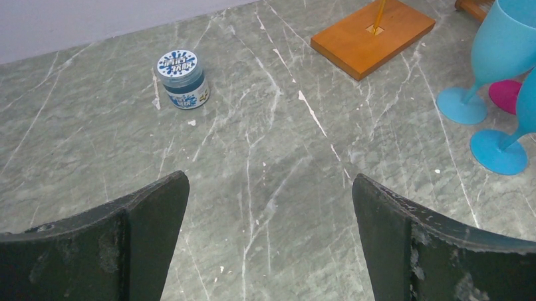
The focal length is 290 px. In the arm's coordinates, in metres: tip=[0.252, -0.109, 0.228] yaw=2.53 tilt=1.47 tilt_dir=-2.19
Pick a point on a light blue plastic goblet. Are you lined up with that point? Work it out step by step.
Light blue plastic goblet: at (498, 151)
Going straight down, the gripper lands at: (278, 263)
Offset right in the picture ≈ 0.310 m
Offset up in the picture ≈ 0.147 m
Picture right, in the arm's axes = (cos(yaw), sin(yaw)) = (cos(2.53), sin(2.53)) = (-0.819, 0.574)
Picture up, in the arm's axes = (-sin(yaw), cos(yaw)) = (-0.574, -0.819)
Move = offset right * picture right + offset up * picture up = 0.310 * (-0.819, 0.574) + 0.147 * (-0.574, -0.819) = (-0.338, 0.058) m
Goal = tip + move = (0.252, -0.109) + (-0.338, 0.058) = (-0.086, -0.051) m
Length of the move = sqrt((-0.338)^2 + 0.058^2) = 0.343 m
Lined up (within 0.02 m)? 0.343 >= 0.02, so no
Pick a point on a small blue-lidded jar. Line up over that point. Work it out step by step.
Small blue-lidded jar: at (179, 68)
Going straight down, the gripper lands at: (278, 263)
Offset right in the picture ≈ -0.144 m
Offset up in the picture ≈ 0.249 m
Picture right, in the arm's axes = (cos(yaw), sin(yaw)) = (cos(2.53), sin(2.53)) = (-0.819, 0.574)
Picture up, in the arm's axes = (-sin(yaw), cos(yaw)) = (-0.574, -0.819)
Move = offset right * picture right + offset up * picture up = -0.144 * (-0.819, 0.574) + 0.249 * (-0.574, -0.819) = (-0.025, -0.287) m
Goal = tip + move = (0.252, -0.109) + (-0.025, -0.287) = (0.227, -0.396) m
Length of the move = sqrt((-0.025)^2 + (-0.287)^2) = 0.288 m
Lined up to begin with (within 0.02 m)? 0.288 >= 0.02, so no
